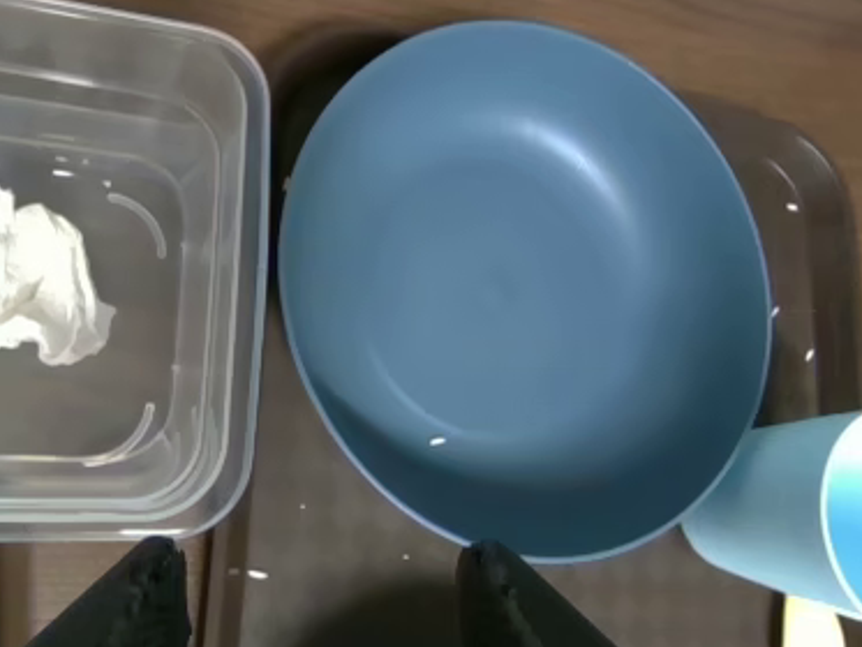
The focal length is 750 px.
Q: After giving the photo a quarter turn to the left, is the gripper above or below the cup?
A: Below
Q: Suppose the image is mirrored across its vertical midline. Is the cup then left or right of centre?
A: Left
